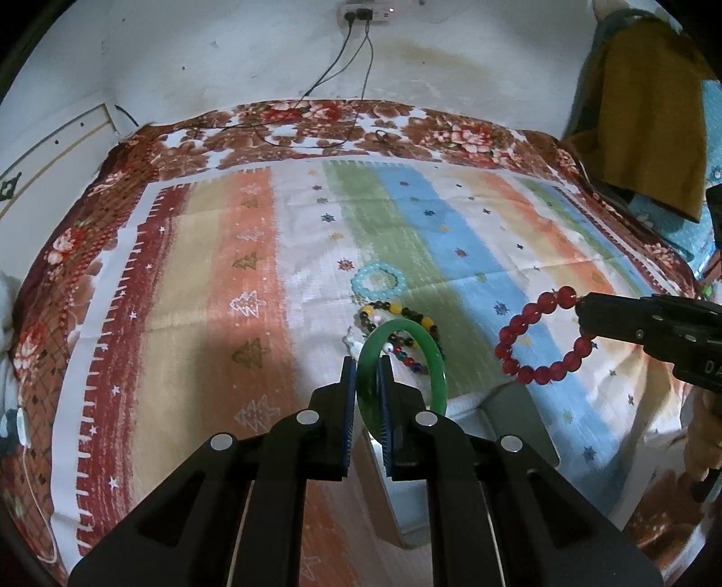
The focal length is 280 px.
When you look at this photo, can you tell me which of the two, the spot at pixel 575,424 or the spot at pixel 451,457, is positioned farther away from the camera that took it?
spot at pixel 575,424
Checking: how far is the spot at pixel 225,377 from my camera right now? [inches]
9.5
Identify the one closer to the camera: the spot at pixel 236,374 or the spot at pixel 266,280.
spot at pixel 236,374
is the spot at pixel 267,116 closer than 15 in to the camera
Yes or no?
No.
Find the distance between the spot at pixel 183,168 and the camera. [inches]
20.8
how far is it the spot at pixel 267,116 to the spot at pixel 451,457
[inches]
39.4
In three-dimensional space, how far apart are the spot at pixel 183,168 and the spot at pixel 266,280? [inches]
19.3
